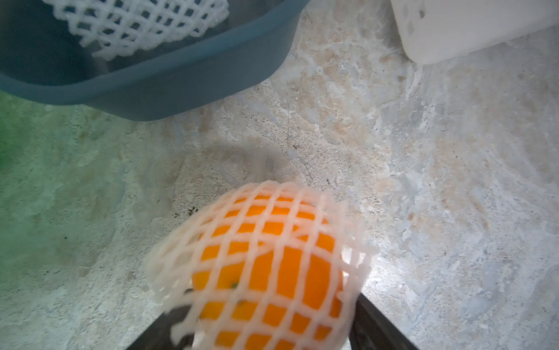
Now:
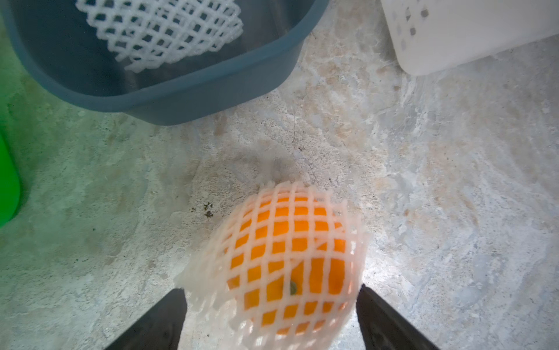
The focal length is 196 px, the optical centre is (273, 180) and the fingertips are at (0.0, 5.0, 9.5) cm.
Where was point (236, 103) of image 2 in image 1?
[222, 96]
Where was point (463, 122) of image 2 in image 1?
[474, 116]
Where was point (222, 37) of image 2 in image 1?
[206, 20]
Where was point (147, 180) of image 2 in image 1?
[124, 182]
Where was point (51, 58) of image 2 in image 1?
out of view
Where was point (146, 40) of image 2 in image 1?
[115, 21]
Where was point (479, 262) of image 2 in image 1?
[489, 270]
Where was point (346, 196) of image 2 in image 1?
[346, 198]
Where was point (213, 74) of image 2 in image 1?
[186, 59]
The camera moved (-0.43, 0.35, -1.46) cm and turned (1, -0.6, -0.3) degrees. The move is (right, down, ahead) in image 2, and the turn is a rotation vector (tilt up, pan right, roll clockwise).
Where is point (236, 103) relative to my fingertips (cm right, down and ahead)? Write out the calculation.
In image 1: (222, 96)
Lens distortion: small
Without the rotation = (222, 96) rotated by (-1, 0.6, 0.3) degrees = (225, 100)
Parallax in x = 225 − 236 = -11 px
Pixels from centre = 225 − 273 = -48 px
Depth = (focal length × move right − pixels from centre × move ahead) / parallax = (196 × (-0.43) − (-48) × (-1.46)) / (-11) = (-84.28 − 70.08) / (-11) = -154.36 / (-11) = 14.0 cm
Right of the camera ≈ -2.7 cm
Down from the camera ≈ -5.2 cm
From the fingertips = (right, down, depth) − fingertips = (-2.7, -5.2, 14.0) − (0.0, 5.0, 9.5) = (-2.7, -10.2, 4.5) cm
Between the fingers? no
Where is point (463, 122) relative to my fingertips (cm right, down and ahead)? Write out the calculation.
In image 1: (474, 116)
Lens distortion: small
Without the rotation = (474, 116) rotated by (-1, 0.6, 0.3) degrees = (477, 120)
Parallax in x = 477 − 463 = 14 px
Pixels from centre = 477 − 273 = 204 px
Depth = (focal length × move right − pixels from centre × move ahead) / parallax = (196 × (-0.43) − 204 × (-1.46)) / 14 = (-84.28 − (-297.84)) / 14 = 213.56 / 14 = 15.3 cm
Right of the camera ≈ 14.9 cm
Down from the camera ≈ -4.3 cm
From the fingertips = (right, down, depth) − fingertips = (14.9, -4.3, 15.3) − (0.0, 5.0, 9.5) = (14.9, -9.3, 5.8) cm
Between the fingers? no
